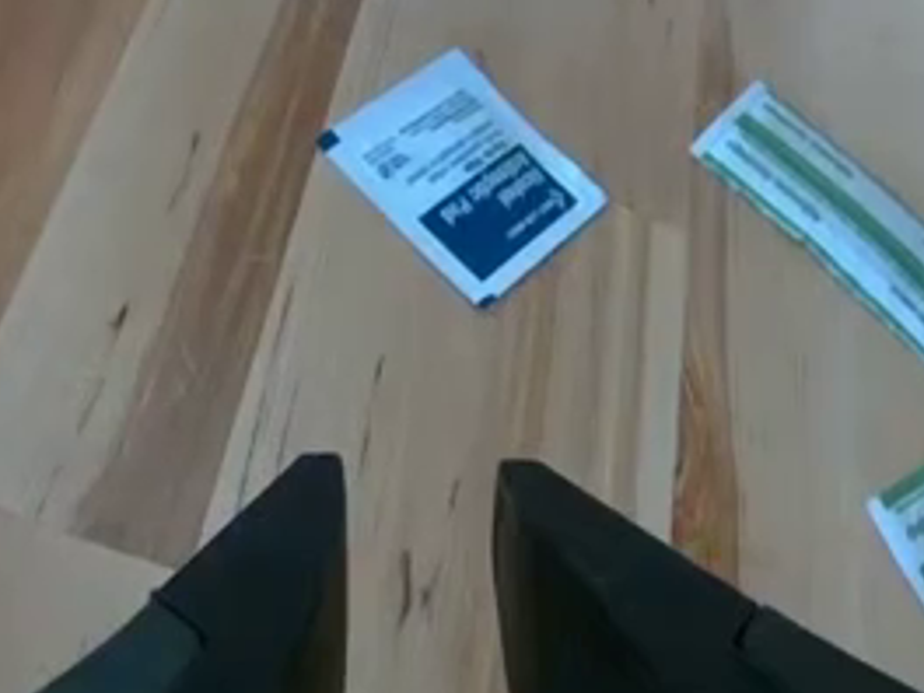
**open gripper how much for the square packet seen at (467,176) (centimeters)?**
Looks like 5.1 cm.

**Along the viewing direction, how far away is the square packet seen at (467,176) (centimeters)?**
I'd estimate 24.7 cm.

